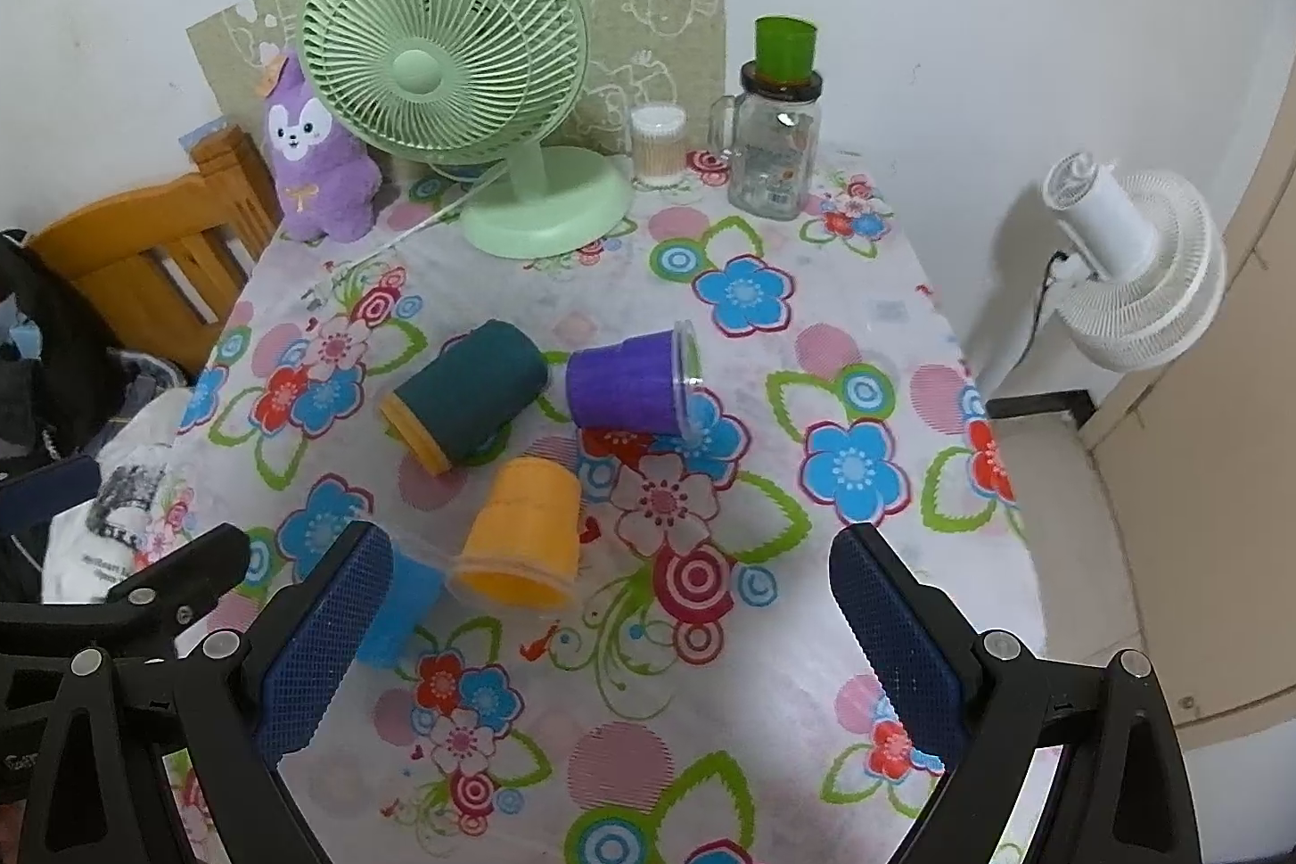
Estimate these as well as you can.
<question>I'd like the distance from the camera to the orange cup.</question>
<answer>Somewhere near 27.1cm.</answer>
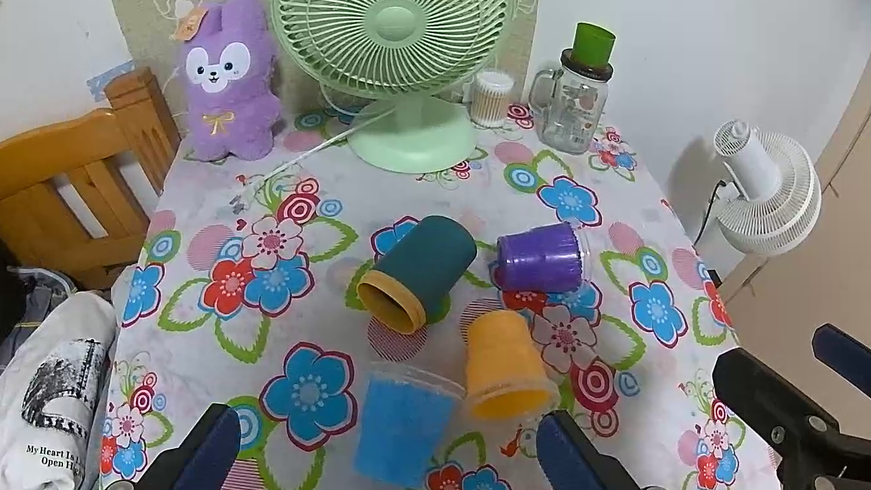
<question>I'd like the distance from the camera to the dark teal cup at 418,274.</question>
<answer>Somewhere near 33.4cm.</answer>
